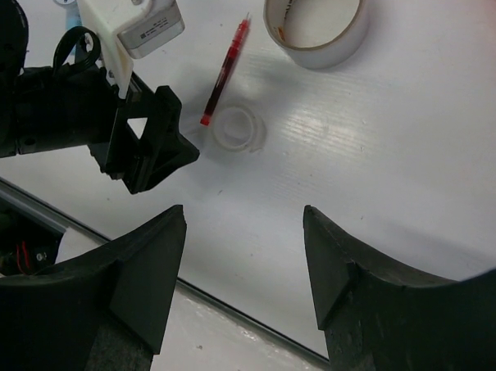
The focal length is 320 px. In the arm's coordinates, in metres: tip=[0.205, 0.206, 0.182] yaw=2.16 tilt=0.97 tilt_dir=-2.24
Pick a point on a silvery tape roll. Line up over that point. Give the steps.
Silvery tape roll: at (314, 53)
Spot straight below the gripper: (323, 198)
Error right in the image ≈ 0.003 m
Error up in the image ≈ 0.120 m
Image right, in the arm's axes = (cos(yaw), sin(yaw)) = (cos(2.16), sin(2.16)) = (-0.556, 0.831)
Image up, in the arm's axes = (-sin(yaw), cos(yaw)) = (-0.831, -0.556)
Move = error right * image right + error up * image up = 0.003 * (-0.556, 0.831) + 0.120 * (-0.831, -0.556) = (-0.101, -0.064) m
New position = tip + move = (0.205, 0.206) + (-0.101, -0.064) = (0.104, 0.142) m
Distance to move = sqrt((-0.101)^2 + (-0.064)^2) = 0.120 m
Lined up before moving (within 0.02 m)? 0.120 >= 0.02, so no
